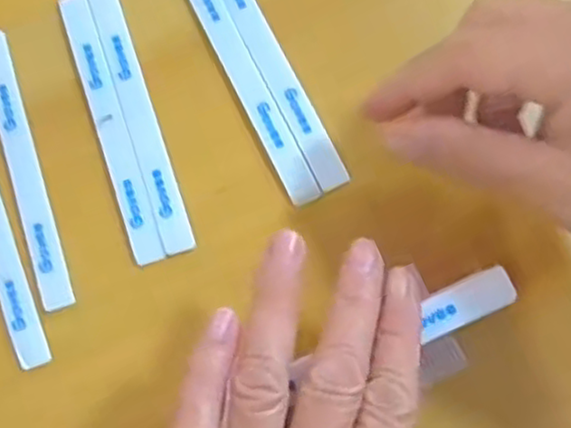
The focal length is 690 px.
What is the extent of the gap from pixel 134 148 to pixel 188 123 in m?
0.02

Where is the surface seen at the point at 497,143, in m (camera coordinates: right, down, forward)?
(0.065, -0.022, 0.218)

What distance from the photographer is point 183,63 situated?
0.943ft

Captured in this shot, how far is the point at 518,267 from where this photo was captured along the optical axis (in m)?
0.28

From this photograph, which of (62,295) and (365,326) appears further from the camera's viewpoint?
(62,295)

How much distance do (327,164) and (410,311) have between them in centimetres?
7.7

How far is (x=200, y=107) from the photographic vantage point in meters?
0.28

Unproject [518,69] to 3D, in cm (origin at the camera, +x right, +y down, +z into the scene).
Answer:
(6.9, -4.3, 21.2)

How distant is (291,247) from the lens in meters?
0.22

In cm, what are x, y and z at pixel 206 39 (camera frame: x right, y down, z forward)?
(-3.3, -7.4, 28.9)

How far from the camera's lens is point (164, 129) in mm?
281

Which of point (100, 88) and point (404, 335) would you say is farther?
point (100, 88)

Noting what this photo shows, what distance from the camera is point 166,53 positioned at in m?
0.29

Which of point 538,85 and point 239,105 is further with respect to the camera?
point 239,105

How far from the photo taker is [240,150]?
0.918ft

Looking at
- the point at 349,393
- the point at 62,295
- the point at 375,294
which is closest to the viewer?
the point at 349,393

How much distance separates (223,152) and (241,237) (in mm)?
36

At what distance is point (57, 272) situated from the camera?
26.9 cm

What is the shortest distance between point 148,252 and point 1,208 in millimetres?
63

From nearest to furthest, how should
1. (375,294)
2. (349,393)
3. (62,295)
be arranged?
(349,393) < (375,294) < (62,295)

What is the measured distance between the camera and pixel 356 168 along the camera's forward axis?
11.15 inches

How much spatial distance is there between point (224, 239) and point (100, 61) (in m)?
0.09

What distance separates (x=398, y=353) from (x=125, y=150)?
0.444 feet
